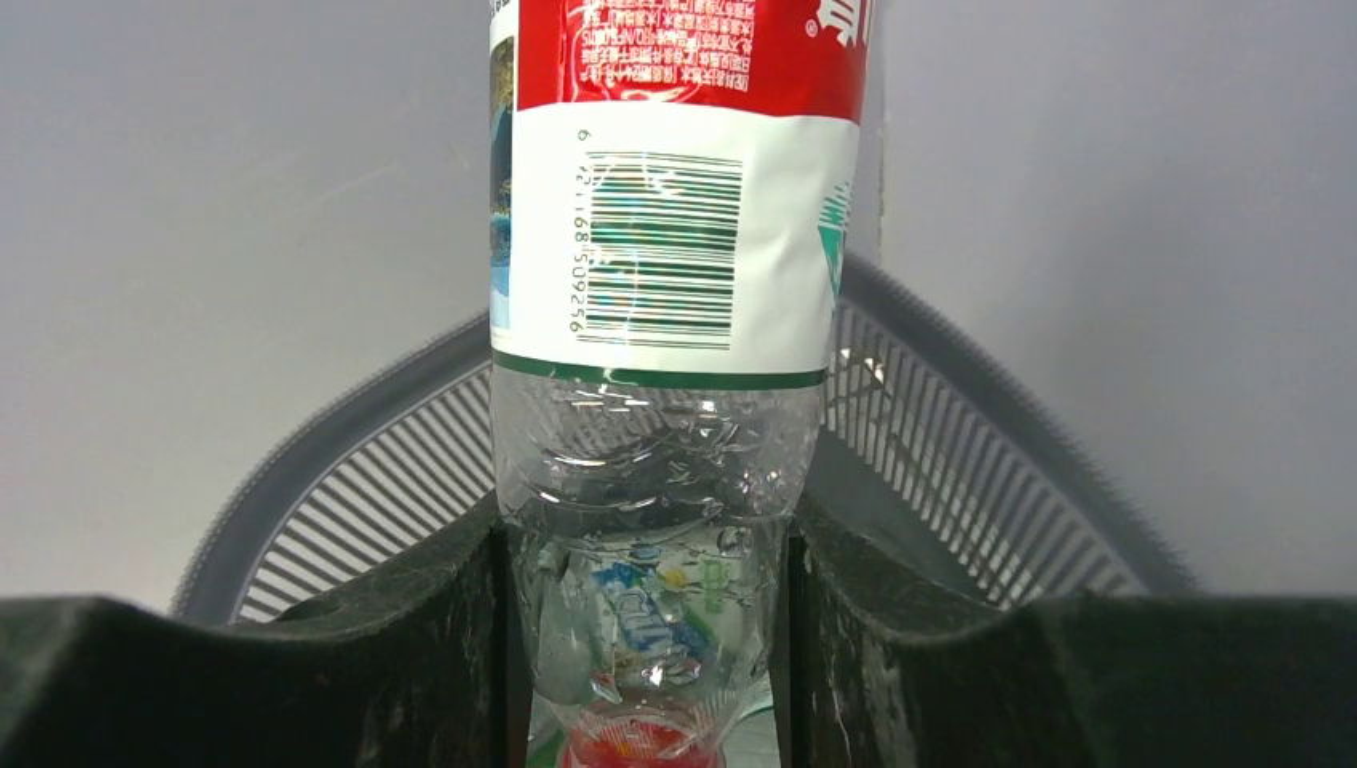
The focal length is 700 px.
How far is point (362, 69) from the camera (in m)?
0.275
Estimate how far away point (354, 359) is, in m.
0.379
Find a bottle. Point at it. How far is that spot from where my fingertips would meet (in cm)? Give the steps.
Where the fingertips would meet: at (651, 474), depth: about 14.9 cm
Bottle: at (676, 103), depth: about 8.9 cm
Forward = object depth - fingertip depth = 8.9 - 14.9 = -6.0 cm
Right of the fingertips: about 0.6 cm
Down from the fingertips: about -5.5 cm
Straight-line distance = sqrt(forward^2 + right^2 + down^2) = sqrt((-6.0)^2 + 0.6^2 + (-5.5)^2) = 8.2 cm
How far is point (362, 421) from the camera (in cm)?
24.3
